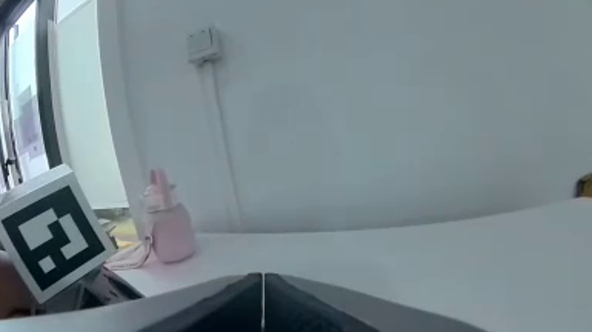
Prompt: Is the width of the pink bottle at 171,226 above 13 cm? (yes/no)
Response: No.

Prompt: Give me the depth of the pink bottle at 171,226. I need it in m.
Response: 0.454 m from the camera.

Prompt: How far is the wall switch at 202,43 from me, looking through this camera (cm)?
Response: About 54.8 cm from the camera.

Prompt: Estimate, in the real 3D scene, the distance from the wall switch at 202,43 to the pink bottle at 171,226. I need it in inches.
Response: I'd say 17.6 in.

